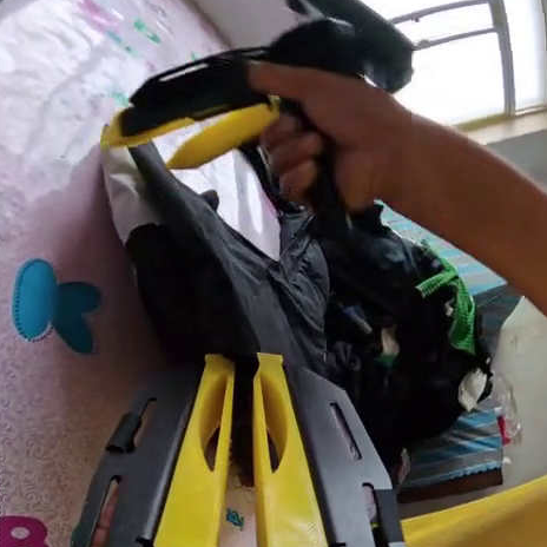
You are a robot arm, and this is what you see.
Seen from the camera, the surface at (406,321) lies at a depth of 107.4 cm.
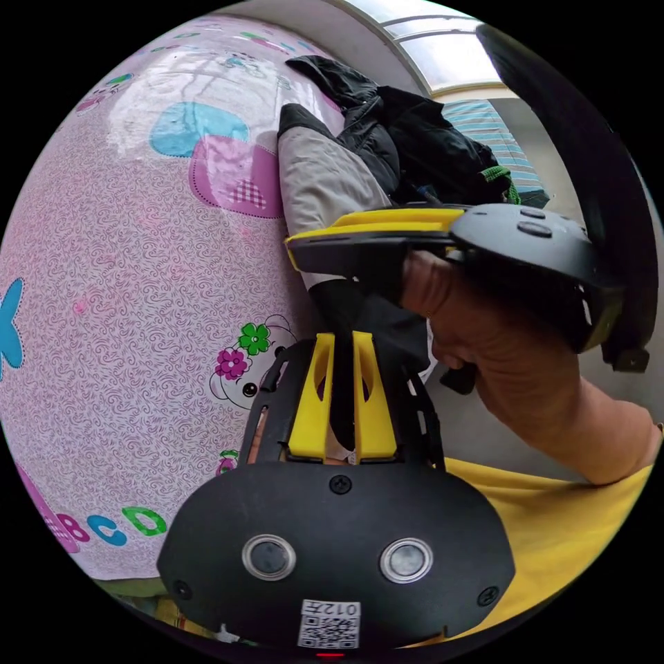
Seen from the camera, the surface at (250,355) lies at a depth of 19.3 cm.
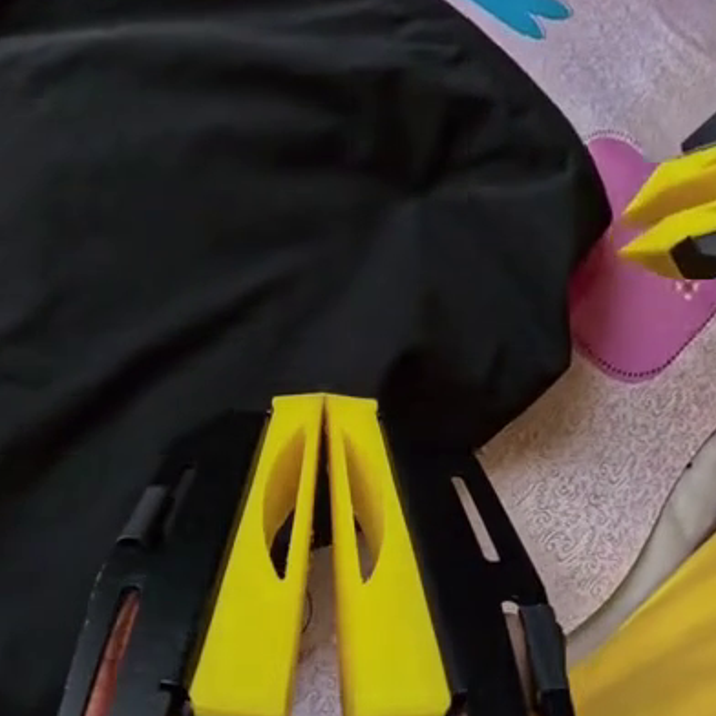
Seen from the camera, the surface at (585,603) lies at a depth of 24.7 cm.
